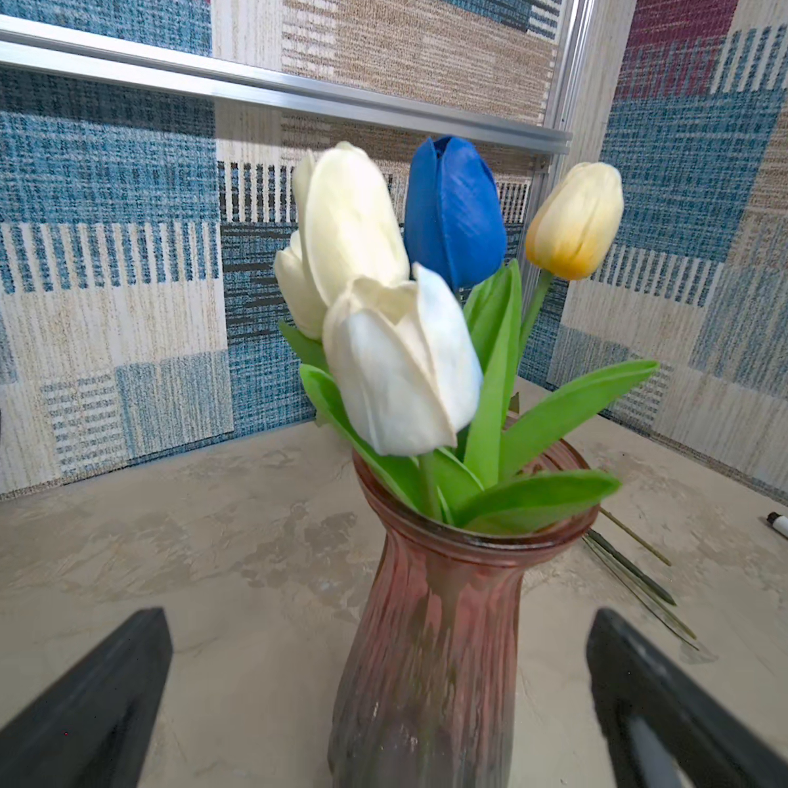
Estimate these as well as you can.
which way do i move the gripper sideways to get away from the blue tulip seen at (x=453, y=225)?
Left.
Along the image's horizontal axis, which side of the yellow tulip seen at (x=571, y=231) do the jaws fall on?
Left.
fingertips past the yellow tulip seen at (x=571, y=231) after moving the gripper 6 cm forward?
Nope.
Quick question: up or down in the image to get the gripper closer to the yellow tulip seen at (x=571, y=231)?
Up.
